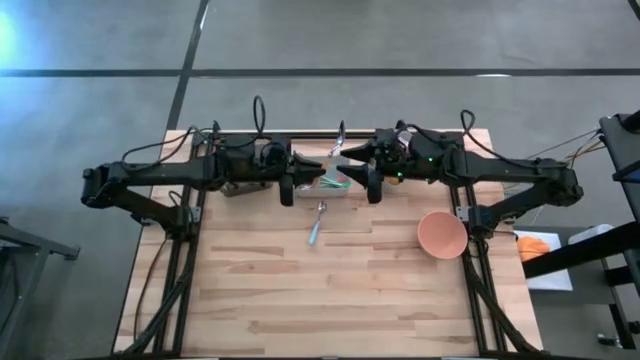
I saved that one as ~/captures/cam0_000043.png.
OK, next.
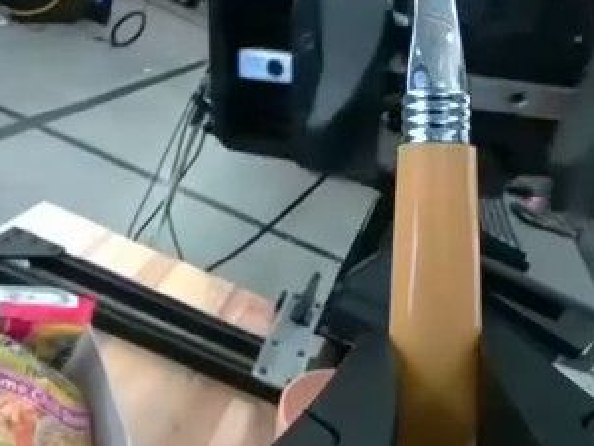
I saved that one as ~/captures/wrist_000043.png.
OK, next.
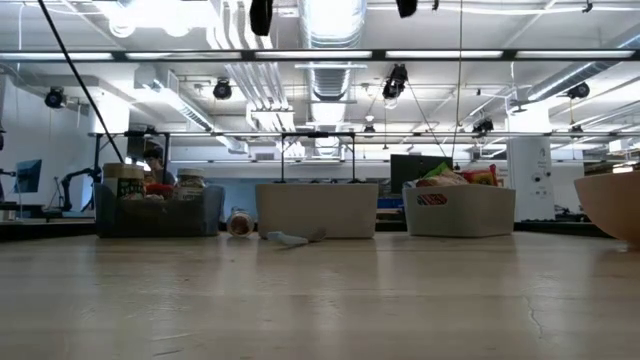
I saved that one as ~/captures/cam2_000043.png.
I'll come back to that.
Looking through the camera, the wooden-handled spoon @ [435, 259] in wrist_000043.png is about 96 millimetres away.
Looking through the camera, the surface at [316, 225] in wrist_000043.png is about 3181 millimetres away.
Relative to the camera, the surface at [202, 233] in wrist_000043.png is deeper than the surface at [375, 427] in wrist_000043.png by 2670 millimetres.
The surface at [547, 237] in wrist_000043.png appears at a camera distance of 1277 millimetres.
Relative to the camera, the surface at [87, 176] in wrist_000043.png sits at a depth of 2852 millimetres.
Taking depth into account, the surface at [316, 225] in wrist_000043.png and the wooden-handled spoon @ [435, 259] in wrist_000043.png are 3086 millimetres apart.
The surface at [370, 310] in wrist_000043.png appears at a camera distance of 590 millimetres.
